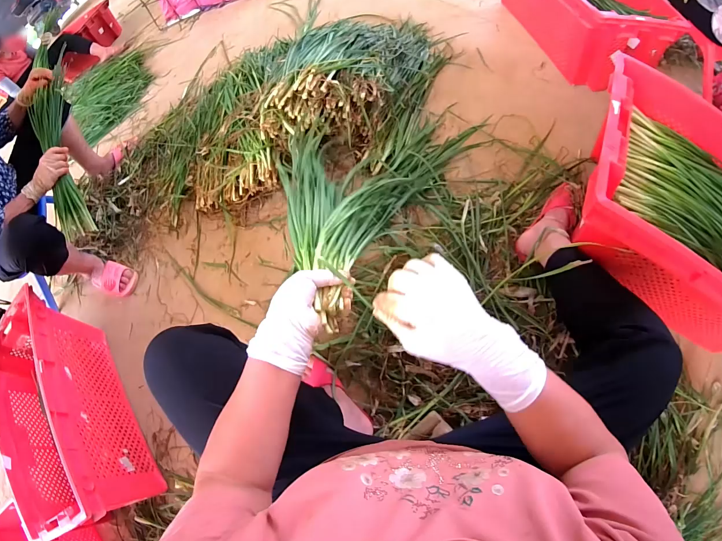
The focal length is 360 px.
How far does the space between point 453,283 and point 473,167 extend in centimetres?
58.5

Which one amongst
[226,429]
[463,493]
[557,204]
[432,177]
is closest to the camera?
[463,493]

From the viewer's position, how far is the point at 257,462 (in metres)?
0.319

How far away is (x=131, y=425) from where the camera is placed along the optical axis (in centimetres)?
72.4

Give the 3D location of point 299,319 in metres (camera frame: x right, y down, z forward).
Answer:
(-0.067, 0.054, 0.382)

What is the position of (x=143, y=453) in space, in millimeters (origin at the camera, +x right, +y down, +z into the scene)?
(-551, 477, 693)

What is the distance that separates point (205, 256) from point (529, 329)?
79.6 centimetres

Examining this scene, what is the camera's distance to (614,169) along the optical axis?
0.436 metres

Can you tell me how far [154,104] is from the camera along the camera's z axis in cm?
114.7

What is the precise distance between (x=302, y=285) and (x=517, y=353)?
0.798ft

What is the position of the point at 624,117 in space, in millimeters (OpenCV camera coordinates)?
(475, -265, 461)

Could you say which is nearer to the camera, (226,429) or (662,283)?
(226,429)

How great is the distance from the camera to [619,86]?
473 mm

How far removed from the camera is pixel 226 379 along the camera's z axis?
44.2cm

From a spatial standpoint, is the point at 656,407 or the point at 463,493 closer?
the point at 463,493

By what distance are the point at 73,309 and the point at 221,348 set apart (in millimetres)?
919

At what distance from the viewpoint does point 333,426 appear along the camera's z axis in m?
0.555

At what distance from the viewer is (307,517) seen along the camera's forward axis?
213 millimetres

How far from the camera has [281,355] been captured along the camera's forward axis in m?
0.364

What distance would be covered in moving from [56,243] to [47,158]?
234 millimetres

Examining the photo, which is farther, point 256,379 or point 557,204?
point 557,204

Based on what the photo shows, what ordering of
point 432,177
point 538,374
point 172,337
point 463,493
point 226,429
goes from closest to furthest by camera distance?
point 463,493 < point 538,374 < point 226,429 < point 172,337 < point 432,177

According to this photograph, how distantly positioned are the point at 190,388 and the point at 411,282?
1.064ft
